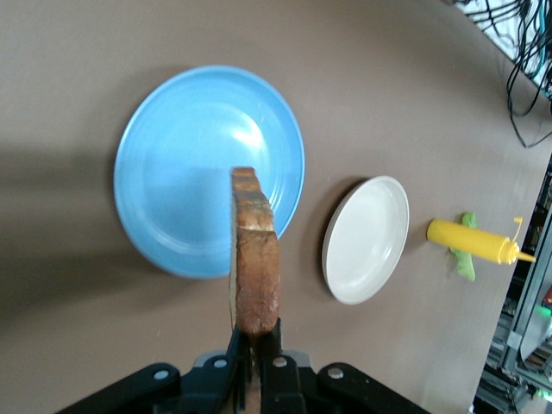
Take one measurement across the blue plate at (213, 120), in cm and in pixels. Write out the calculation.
Physical size ~ 20.2 cm
Edge pixels: (125, 229), (290, 109)
Apparent size = sqrt((290 - 125)**2 + (229 - 109)**2) = 204 px
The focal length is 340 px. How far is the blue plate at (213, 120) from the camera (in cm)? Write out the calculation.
Distance = focal length * physical size / apparent size = 340 * 20.2 / 204 = 33.7 cm
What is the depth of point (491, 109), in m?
0.761
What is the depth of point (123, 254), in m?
0.308
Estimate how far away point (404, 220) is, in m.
0.571
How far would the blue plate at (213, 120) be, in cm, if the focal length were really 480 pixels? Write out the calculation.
Distance = focal length * physical size / apparent size = 480 * 20.2 / 204 = 47.5 cm
